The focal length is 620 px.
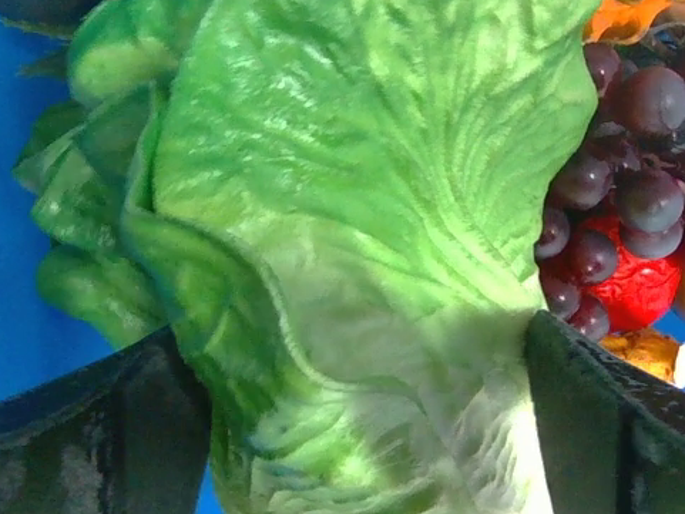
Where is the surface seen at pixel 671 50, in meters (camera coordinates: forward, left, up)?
(0.203, -0.115, 0.072)

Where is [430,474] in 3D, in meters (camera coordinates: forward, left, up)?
(0.116, -0.017, -0.041)

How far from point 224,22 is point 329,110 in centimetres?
2.1

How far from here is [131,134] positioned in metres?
0.112

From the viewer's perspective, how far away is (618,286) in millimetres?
225

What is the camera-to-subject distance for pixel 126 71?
0.377 ft

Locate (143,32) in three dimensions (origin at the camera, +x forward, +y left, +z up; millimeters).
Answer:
(112, 35, 40)

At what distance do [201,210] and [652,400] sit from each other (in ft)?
0.248

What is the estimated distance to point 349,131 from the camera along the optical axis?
106mm

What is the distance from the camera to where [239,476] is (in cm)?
11.5

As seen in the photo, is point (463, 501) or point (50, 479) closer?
point (50, 479)

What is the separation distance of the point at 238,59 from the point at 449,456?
0.081 metres

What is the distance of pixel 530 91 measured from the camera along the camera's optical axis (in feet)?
0.368

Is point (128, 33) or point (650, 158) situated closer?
point (128, 33)

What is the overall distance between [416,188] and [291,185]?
0.023 metres

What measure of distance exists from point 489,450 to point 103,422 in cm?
7.3

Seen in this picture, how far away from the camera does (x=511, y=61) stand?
0.106m

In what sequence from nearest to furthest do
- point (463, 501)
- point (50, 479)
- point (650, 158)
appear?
point (50, 479)
point (463, 501)
point (650, 158)

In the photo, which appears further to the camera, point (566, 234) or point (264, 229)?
point (566, 234)

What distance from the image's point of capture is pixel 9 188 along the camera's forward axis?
0.167 meters

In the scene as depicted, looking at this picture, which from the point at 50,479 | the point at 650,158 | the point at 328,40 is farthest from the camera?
the point at 650,158

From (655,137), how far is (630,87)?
0.059 feet

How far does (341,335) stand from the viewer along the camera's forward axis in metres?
0.108
